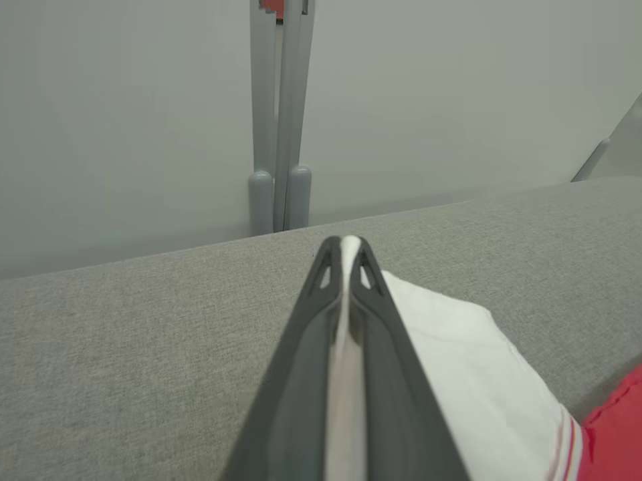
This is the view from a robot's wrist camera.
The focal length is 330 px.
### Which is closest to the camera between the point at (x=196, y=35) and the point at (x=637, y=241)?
The point at (x=637, y=241).

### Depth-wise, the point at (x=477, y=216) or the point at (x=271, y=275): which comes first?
The point at (x=271, y=275).

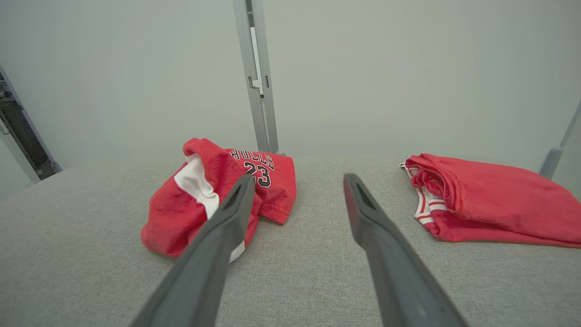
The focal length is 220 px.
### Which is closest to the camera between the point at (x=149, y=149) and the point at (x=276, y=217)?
The point at (x=276, y=217).

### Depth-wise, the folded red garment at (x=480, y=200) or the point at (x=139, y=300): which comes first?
The point at (x=139, y=300).

